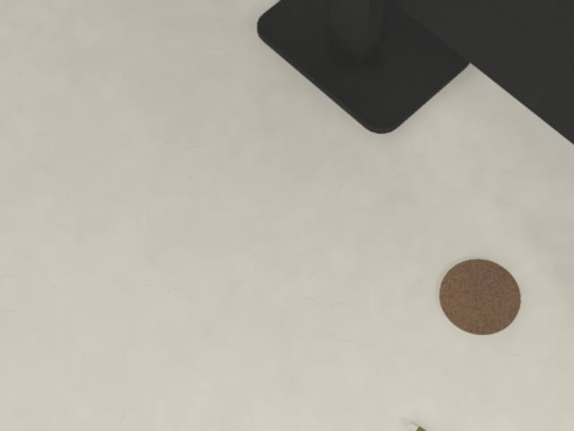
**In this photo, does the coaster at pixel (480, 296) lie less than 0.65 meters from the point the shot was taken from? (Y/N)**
N

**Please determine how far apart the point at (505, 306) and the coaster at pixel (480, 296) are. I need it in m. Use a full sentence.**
The estimated distance from the coaster at pixel (480, 296) to the point at (505, 306) is 0.03 meters.

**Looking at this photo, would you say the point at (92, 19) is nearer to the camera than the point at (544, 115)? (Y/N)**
N

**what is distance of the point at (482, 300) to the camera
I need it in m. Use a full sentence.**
The z-distance from the camera to the point at (482, 300) is 1.25 meters.

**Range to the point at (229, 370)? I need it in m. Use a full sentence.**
The distance from the camera to the point at (229, 370) is 1.22 meters.

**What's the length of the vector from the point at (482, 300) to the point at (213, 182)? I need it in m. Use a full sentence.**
The segment joining the point at (482, 300) and the point at (213, 182) has a length of 0.32 meters.

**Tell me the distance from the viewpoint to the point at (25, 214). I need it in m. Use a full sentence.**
From the lens, the point at (25, 214) is about 1.30 meters away.

